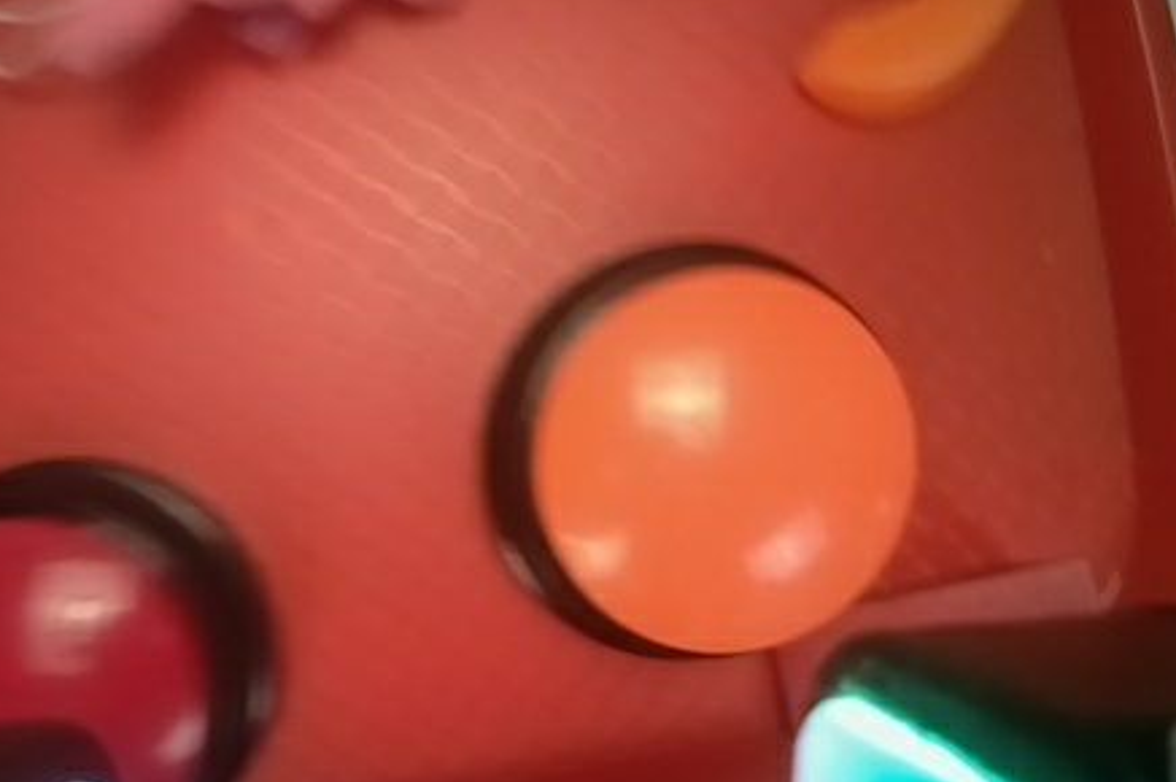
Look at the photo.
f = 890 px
width of the button seen at (699, 440) (inches) ... 3.2
